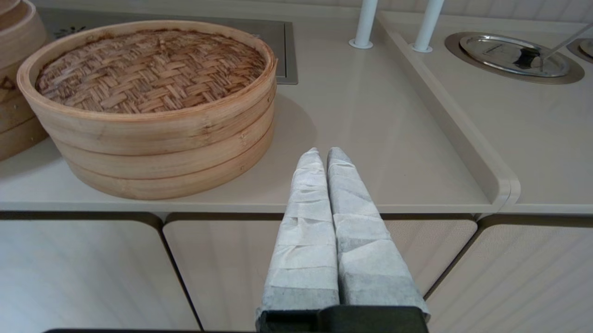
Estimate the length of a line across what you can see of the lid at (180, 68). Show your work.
Real span ≈ 24.5 cm
Opposite edges: (37, 79), (264, 63)
Apparent span = sqrt((264 - 37)^2 + (79 - 63)^2) = 228 px
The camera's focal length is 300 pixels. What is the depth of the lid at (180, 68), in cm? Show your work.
Depth = focal length * real span / apparent span = 300 * 24.5 / 228 = 32.2 cm
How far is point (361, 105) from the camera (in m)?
0.481
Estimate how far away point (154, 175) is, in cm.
29.1
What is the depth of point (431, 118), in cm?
46.0
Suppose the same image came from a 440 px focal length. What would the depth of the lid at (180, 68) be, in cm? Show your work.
Depth = focal length * real span / apparent span = 440 * 24.5 / 228 = 47.3 cm
